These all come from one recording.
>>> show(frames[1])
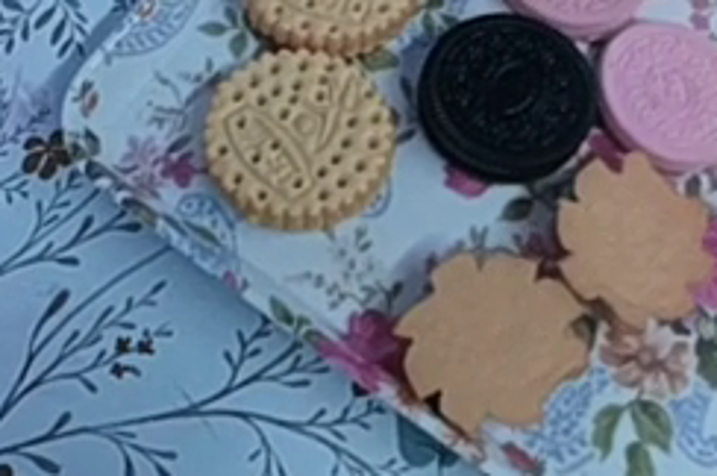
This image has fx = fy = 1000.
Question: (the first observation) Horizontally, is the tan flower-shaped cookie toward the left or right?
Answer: right

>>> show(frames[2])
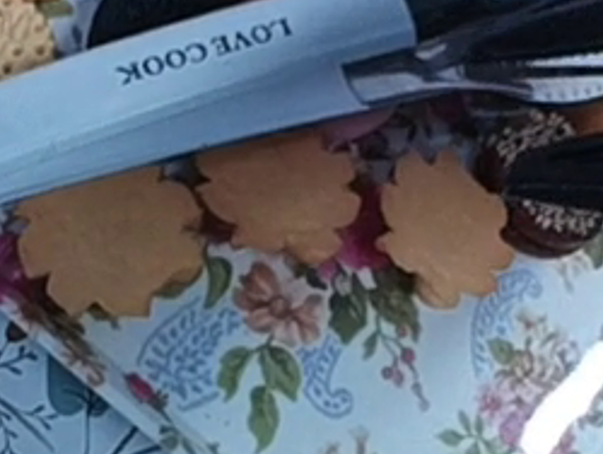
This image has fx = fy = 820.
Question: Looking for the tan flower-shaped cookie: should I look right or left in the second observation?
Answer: right

